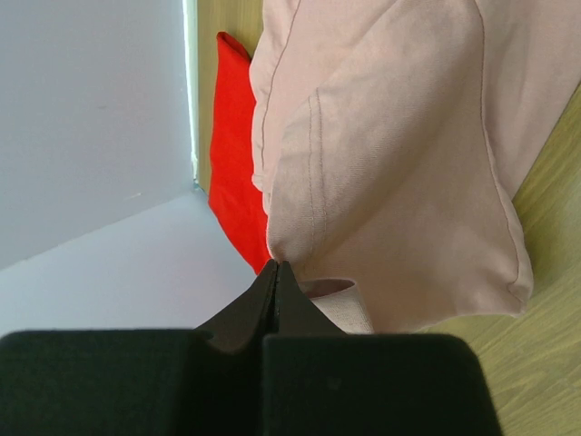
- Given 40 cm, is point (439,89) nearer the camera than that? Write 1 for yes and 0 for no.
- 1
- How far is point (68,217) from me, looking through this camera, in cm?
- Approximately 55.1 cm.
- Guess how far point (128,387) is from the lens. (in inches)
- Roughly 1.2 in.
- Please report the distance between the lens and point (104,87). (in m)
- 0.468 m or so.
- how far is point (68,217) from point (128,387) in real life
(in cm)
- Roughly 62.1 cm in a straight line.
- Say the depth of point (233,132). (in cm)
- It's 44.9 cm away.
